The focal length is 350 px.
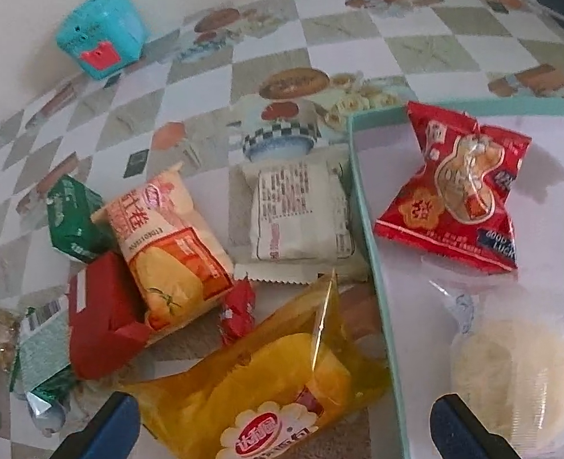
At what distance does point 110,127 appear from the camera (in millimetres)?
295

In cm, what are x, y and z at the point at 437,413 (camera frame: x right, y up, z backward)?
(4.7, -5.3, -8.7)

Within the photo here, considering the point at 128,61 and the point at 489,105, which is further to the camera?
the point at 128,61

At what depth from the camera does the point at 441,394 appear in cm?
13.4

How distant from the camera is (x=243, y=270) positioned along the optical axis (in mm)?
172

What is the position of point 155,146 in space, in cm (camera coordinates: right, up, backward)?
(-9.8, 6.8, -26.0)

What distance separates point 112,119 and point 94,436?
1.006ft

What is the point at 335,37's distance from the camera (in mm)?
277

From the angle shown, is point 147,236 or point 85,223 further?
point 85,223

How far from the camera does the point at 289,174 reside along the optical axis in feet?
0.63

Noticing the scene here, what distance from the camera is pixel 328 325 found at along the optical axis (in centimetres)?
13.0

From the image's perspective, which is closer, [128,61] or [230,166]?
[230,166]

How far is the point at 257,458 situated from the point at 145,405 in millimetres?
52

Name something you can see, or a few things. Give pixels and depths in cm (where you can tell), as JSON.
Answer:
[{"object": "orange pack", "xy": [168, 256], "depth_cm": 16.8}, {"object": "yellow bag", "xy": [271, 404], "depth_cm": 11.3}, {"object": "tray", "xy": [390, 301]}, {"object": "small red candy", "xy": [236, 313], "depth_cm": 15.1}, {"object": "red box", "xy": [105, 324], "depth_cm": 15.0}, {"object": "red pack", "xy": [453, 193], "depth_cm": 14.4}]

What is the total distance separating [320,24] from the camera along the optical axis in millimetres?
294

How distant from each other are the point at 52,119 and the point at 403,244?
0.42 metres

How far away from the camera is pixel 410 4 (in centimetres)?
28.7

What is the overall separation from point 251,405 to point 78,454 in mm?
66
